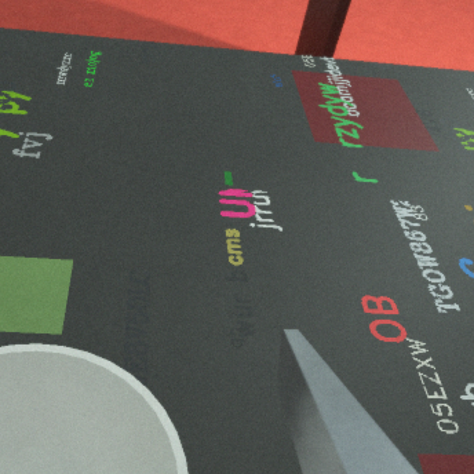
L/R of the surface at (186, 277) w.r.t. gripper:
right
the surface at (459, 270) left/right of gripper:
right
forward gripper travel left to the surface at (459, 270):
16.6 centimeters
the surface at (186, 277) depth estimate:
24.9 centimeters
